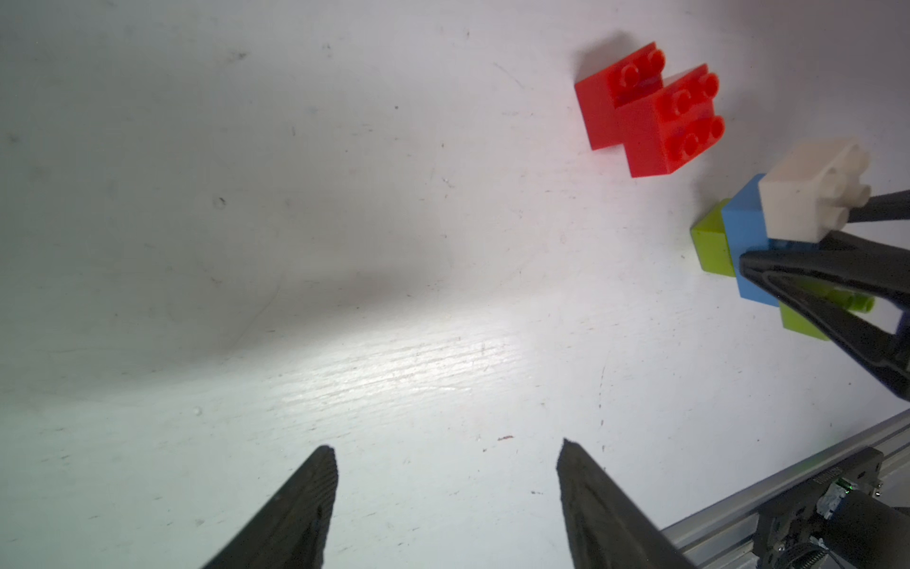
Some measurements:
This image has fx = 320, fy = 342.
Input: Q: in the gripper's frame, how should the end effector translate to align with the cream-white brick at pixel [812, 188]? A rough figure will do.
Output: 16 cm right / 6 cm up.
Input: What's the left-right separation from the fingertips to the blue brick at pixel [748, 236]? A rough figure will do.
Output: 16 cm right.
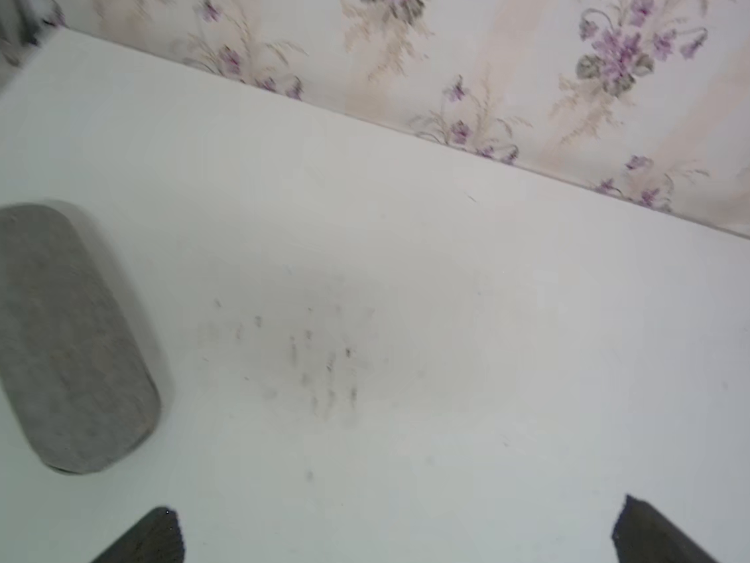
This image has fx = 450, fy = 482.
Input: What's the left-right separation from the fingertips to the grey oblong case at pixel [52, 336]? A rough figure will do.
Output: 20 cm left.
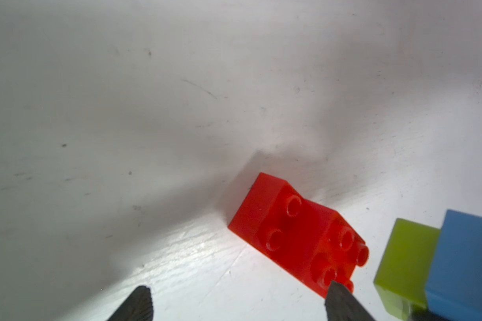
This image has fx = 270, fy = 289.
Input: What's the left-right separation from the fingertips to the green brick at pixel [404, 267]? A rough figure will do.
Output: 7 cm right.
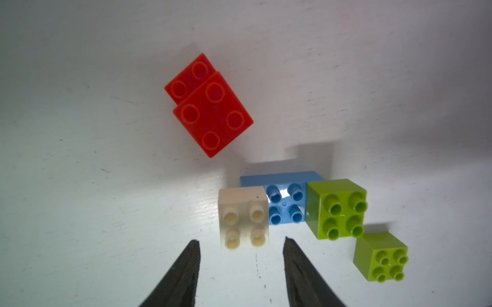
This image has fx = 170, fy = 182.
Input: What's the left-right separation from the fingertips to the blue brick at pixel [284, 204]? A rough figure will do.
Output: 3 cm right.
